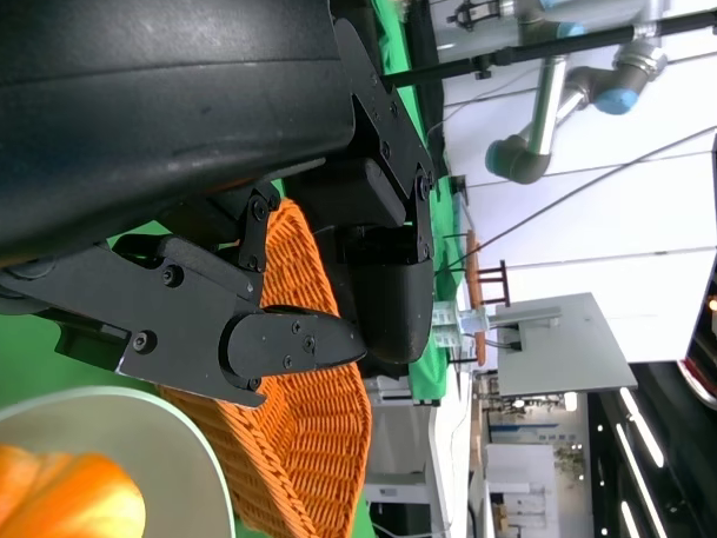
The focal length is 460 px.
### i need the depth for the basket at x=314, y=443
Answer in inches.
19.6 inches

### camera to pixel x=40, y=466 distance pls
Answer in inches.
7.1 inches

### Tell me the distance from the camera to pixel x=380, y=476. Answer in inches.
51.6 inches

### Compute the norm of the vector from pixel x=549, y=524 to the basket at x=314, y=443. Answer in inches.
201.4 inches

